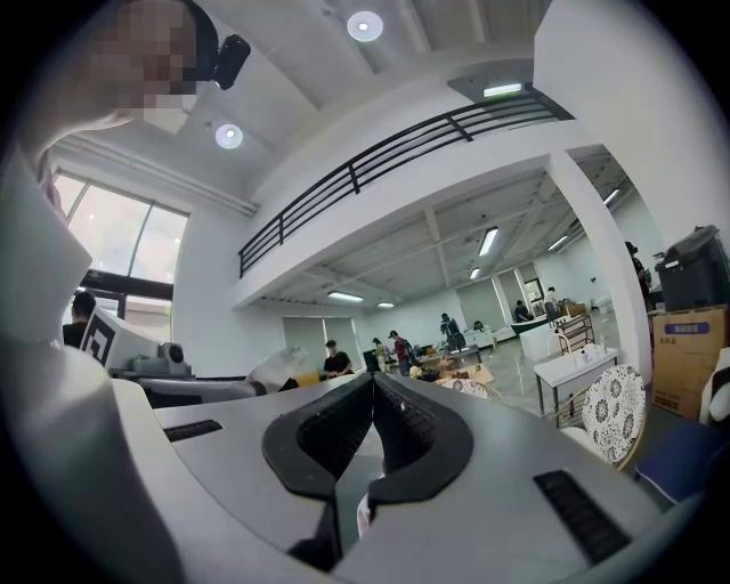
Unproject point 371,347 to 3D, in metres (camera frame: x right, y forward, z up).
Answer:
(0.030, 5.726, -1.958)

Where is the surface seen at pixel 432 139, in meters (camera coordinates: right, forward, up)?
(0.780, 1.679, 1.883)

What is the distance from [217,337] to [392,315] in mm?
4916

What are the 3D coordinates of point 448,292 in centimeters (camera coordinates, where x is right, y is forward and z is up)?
(260.2, 543.2, -8.0)

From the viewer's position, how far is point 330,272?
3.076 meters

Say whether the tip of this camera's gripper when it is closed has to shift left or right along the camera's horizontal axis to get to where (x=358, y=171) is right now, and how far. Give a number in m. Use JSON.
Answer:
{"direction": "left", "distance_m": 0.155}

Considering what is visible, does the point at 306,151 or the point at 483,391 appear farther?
the point at 306,151

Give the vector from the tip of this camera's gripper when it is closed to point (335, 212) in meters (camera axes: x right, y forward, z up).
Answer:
(-0.404, 1.825, 0.977)

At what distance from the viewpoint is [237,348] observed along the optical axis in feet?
9.270

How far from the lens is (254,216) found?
360.6cm

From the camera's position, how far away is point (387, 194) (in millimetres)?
1651

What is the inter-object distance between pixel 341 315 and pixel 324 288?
205.3cm

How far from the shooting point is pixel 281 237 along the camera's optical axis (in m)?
2.645

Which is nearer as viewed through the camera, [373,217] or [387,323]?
[373,217]

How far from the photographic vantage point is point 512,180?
1.625 meters

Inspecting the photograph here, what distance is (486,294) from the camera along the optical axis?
521.3cm

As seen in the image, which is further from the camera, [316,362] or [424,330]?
[424,330]

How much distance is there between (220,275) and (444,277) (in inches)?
231.70

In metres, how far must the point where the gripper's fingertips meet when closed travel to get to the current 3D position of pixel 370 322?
5.948

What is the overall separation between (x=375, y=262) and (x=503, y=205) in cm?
241.7

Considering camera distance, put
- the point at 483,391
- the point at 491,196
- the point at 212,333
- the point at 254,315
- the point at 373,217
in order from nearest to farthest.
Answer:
the point at 483,391
the point at 373,217
the point at 491,196
the point at 212,333
the point at 254,315

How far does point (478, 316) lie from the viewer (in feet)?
17.204

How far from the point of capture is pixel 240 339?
2.929 m

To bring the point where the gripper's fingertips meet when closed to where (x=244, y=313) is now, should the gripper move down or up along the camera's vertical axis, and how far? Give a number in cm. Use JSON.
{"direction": "down", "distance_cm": 43.8}

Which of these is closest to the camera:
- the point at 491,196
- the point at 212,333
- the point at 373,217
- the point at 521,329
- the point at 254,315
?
the point at 373,217

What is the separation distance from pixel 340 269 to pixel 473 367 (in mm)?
2730

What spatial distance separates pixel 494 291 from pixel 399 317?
3399mm
